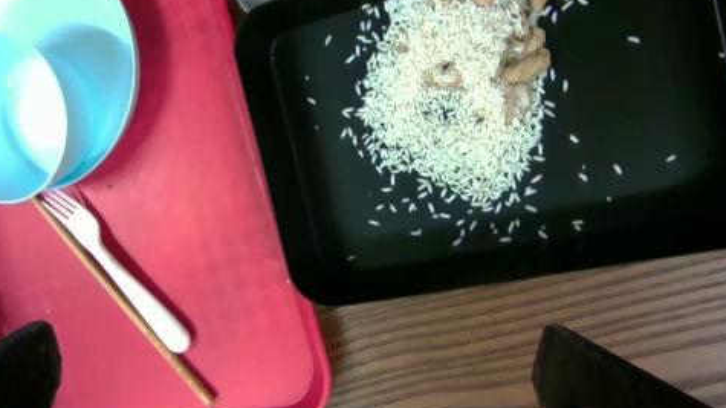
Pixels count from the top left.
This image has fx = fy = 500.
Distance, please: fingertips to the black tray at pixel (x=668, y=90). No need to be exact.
28 centimeters
